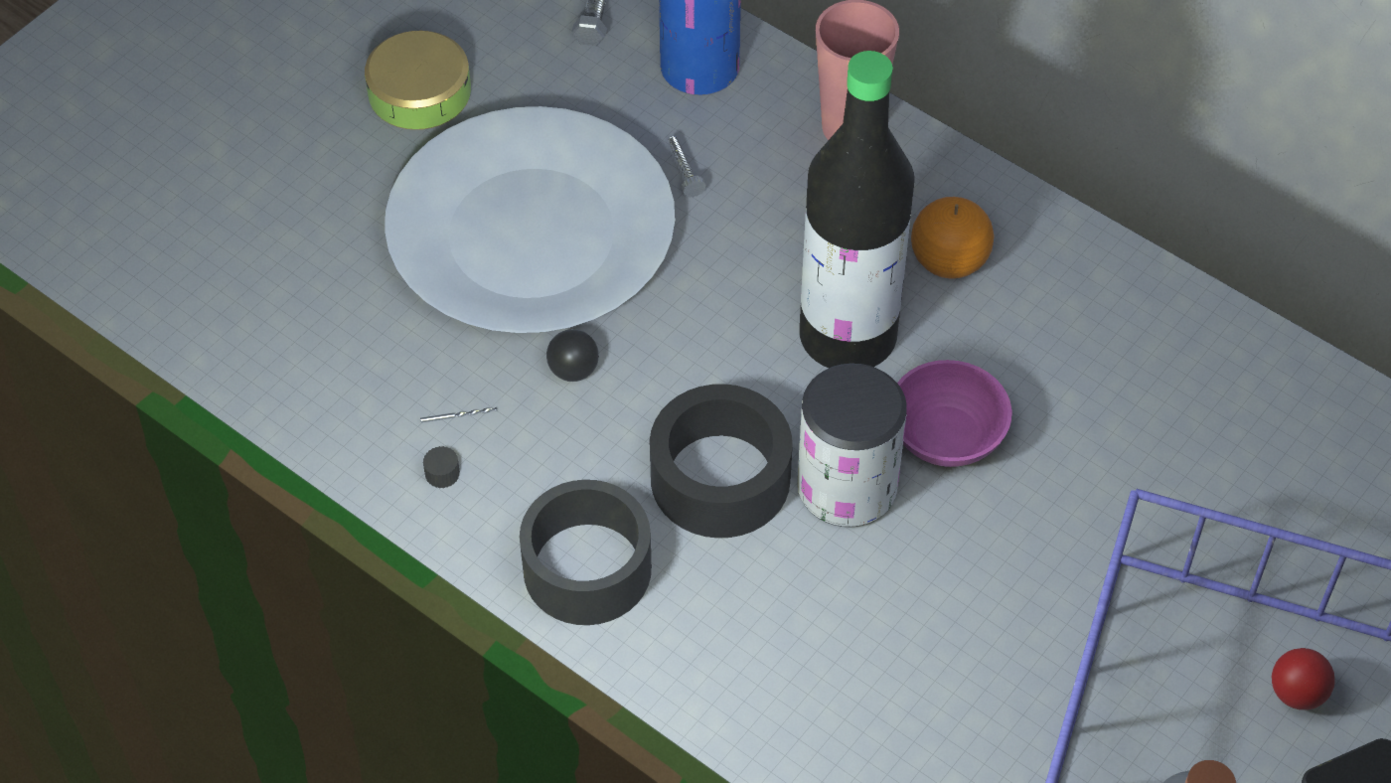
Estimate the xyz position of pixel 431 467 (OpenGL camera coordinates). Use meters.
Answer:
(-0.194, -0.056, -1.821)

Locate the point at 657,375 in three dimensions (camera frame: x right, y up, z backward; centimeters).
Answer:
(-2.9, 1.3, -189.0)

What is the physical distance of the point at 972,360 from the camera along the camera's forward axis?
1898mm

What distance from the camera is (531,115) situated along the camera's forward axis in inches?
79.15

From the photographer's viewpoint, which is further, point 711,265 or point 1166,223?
point 1166,223

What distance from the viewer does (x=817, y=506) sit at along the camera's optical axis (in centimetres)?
180.0

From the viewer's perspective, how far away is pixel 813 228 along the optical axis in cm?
177.9

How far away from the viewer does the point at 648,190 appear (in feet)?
6.467

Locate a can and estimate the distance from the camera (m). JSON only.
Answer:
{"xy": [417, 79], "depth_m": 2.016}

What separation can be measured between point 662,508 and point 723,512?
5.9 centimetres

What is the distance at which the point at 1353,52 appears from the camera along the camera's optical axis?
79.31 inches

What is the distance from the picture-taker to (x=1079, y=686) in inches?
64.17

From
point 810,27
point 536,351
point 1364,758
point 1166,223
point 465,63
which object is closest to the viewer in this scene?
point 1364,758

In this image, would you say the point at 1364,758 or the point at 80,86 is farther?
the point at 80,86

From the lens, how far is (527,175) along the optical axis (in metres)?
1.998

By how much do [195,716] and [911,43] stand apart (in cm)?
111.3

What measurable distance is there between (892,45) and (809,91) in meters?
0.140

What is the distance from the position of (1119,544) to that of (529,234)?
0.551m
